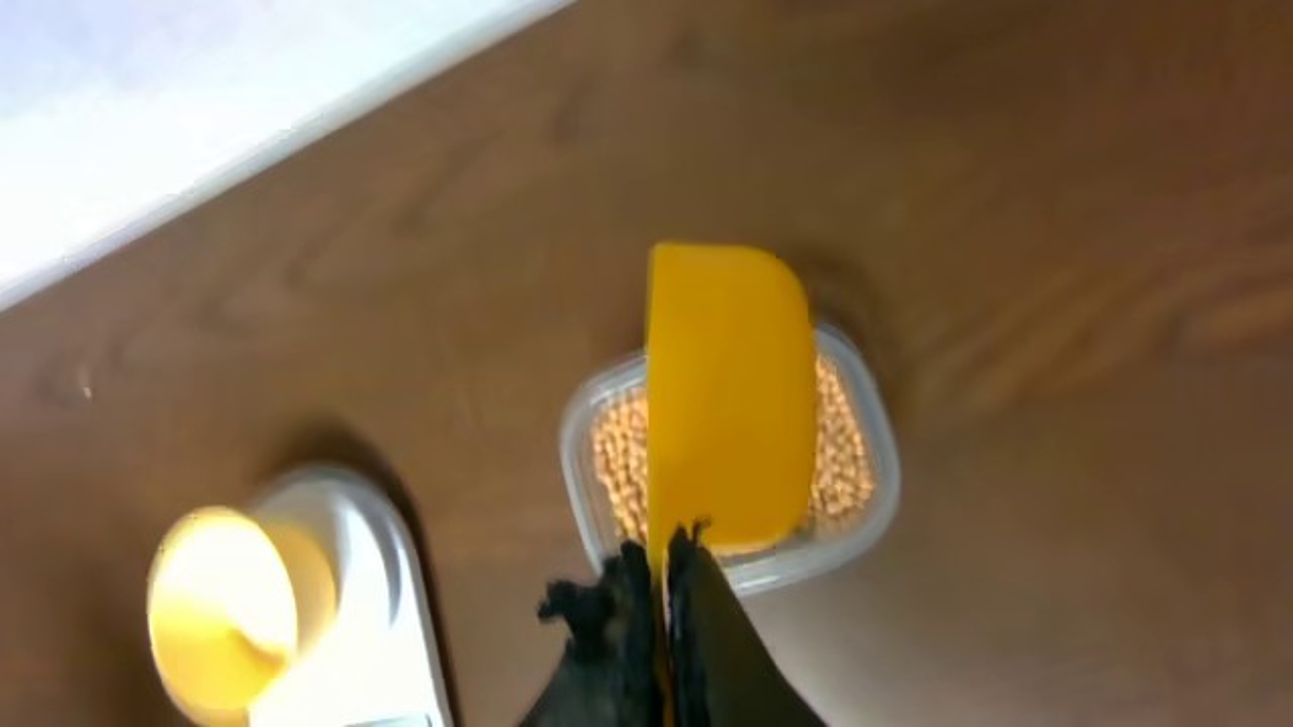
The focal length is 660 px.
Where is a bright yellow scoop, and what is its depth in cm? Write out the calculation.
Location: (730, 336)
Endpoints: (649, 405), (815, 403)
Span in the image = √((815 - 649)² + (405 - 403)²) = 166 px
Real span ≈ 2.8 cm
Distance = focal length · real span / span in the image = 660 · 2.8 / 166 = 11.1 cm
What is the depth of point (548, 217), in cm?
44.3
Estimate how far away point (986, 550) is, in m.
0.35
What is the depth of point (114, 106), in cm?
42.7
